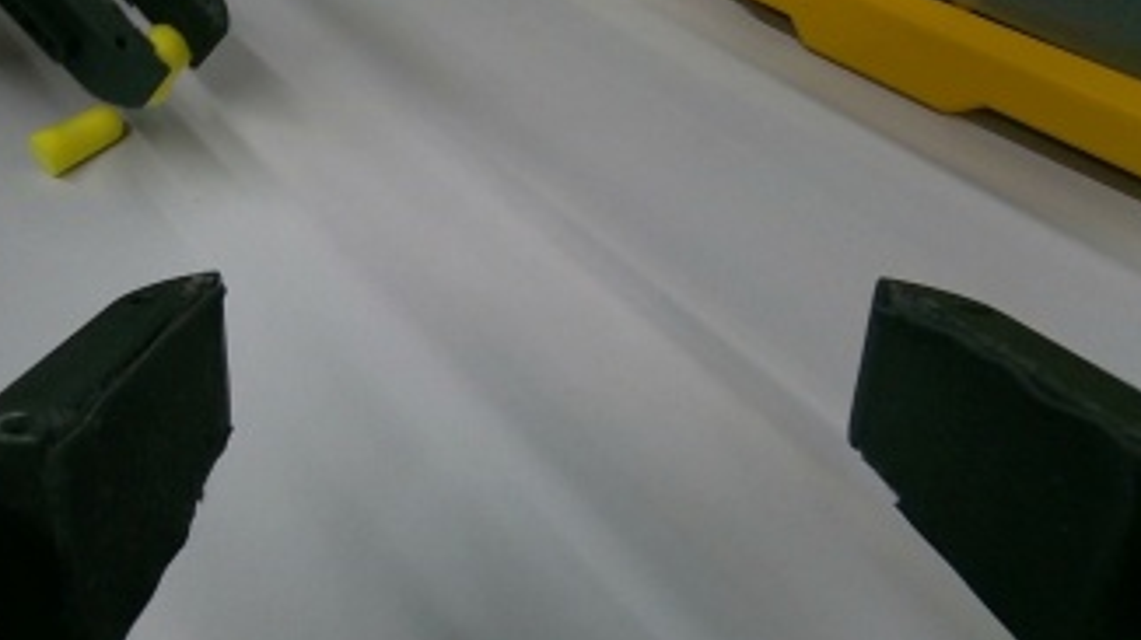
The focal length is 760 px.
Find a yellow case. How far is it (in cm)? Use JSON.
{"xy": [932, 50], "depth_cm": 22.3}
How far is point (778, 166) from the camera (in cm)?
21.5
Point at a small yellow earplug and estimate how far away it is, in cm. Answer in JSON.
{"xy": [75, 138], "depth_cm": 21.1}
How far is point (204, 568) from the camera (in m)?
0.14
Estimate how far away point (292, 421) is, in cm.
16.3
